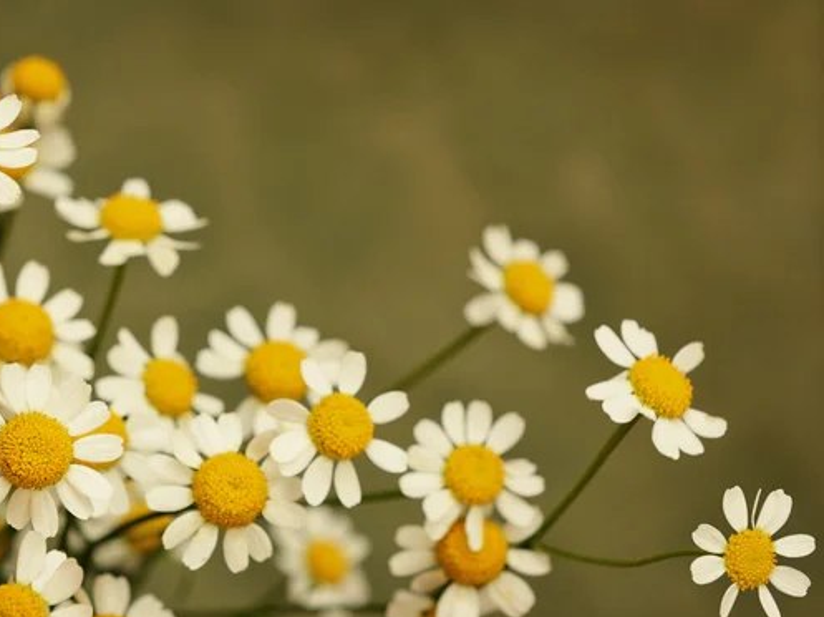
If you stretched a string from the green stem at (619, 561) straight to the yellow pollen disc at (33, 450), how long would it be?
[A] 0.068 m [B] 0.035 m
A
